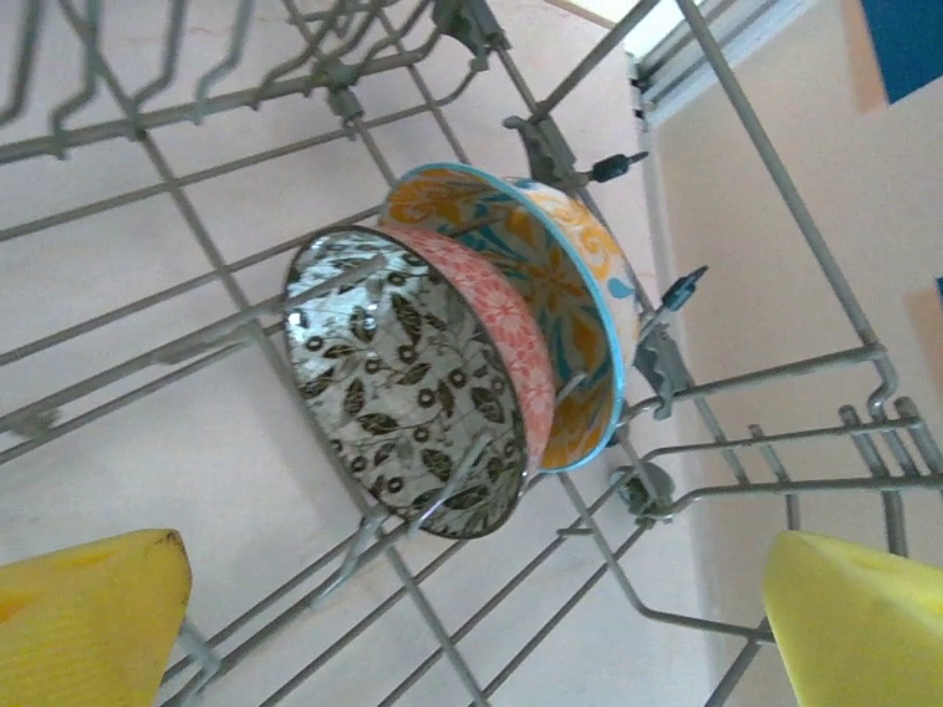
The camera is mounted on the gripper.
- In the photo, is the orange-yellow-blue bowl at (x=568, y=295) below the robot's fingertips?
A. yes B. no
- B.
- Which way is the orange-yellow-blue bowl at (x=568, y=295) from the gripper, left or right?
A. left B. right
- B.
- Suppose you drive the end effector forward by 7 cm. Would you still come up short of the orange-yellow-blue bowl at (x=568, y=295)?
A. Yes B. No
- A.
